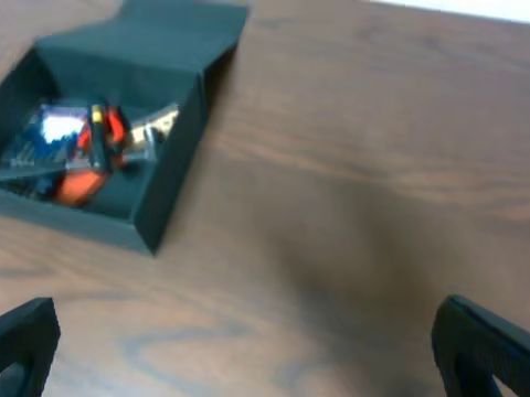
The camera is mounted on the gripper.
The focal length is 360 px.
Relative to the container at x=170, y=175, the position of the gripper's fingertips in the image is lower.
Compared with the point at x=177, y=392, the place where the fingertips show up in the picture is higher.
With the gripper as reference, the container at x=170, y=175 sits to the left.
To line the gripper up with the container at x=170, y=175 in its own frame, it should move 0.055 m to the left and 0.055 m down.
